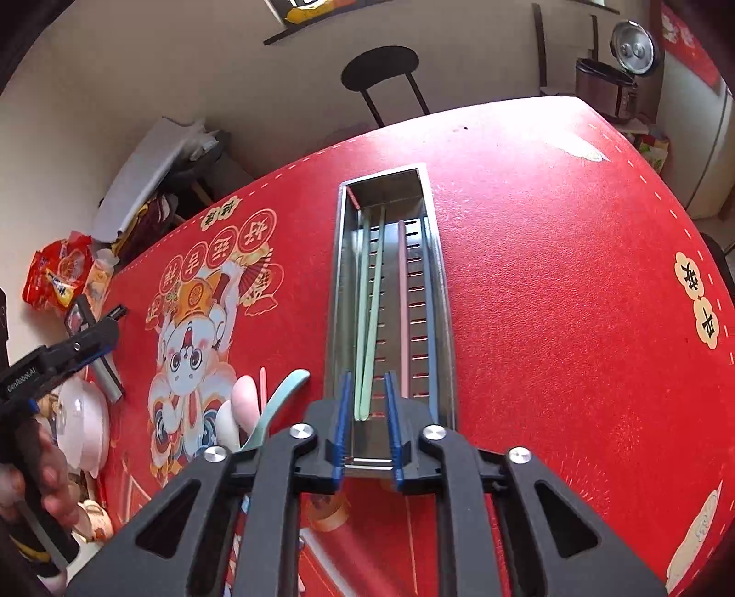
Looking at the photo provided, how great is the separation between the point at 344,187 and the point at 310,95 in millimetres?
913

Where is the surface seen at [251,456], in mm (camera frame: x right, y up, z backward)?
(-34, -44, -70)

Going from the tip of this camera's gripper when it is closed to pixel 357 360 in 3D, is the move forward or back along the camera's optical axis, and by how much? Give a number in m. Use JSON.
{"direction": "forward", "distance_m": 0.118}

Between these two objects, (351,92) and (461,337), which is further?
(351,92)

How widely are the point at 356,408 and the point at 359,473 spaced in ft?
0.211

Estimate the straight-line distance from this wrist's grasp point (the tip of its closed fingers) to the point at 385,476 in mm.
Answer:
86

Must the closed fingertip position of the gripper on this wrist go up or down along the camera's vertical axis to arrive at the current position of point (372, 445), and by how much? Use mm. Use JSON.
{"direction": "down", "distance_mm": 78}

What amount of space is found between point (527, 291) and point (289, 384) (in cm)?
23.0

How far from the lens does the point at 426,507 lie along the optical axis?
0.177 meters

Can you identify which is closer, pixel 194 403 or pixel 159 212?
pixel 194 403

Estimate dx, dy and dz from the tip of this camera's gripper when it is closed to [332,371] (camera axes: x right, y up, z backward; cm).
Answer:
(-2.6, -1.3, -8.1)

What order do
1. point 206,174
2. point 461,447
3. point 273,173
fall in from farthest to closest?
point 206,174, point 273,173, point 461,447

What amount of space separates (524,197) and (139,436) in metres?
0.642

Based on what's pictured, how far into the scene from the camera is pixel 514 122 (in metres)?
0.312

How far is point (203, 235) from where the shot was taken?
0.449 metres

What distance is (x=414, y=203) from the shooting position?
0.992 feet

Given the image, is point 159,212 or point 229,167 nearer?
point 159,212

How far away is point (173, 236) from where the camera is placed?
0.510 metres

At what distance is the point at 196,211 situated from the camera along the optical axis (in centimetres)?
93.1

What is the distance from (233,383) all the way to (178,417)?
0.394 ft

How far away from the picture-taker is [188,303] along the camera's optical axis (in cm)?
38.2

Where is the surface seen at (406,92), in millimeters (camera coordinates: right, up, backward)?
(165, 852, -885)

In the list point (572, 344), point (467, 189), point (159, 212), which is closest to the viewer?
point (572, 344)

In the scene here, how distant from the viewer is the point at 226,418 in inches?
10.07

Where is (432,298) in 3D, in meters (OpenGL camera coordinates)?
(0.060, 0.007, -0.250)

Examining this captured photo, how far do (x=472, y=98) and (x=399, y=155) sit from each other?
3.207 feet

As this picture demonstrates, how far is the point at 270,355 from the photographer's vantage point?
286mm
